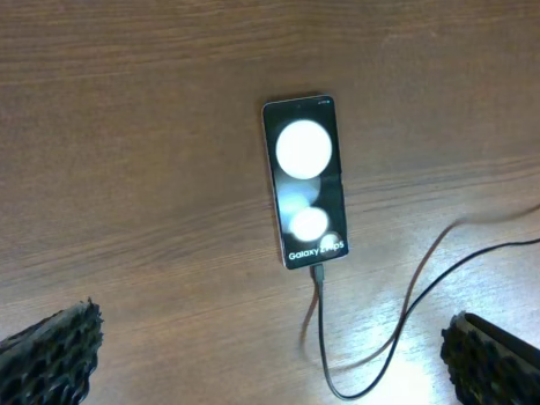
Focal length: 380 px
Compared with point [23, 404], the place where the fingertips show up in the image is higher.
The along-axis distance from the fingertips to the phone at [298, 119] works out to 27.8 centimetres.
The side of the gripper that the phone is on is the right.
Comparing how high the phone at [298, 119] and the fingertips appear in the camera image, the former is higher.
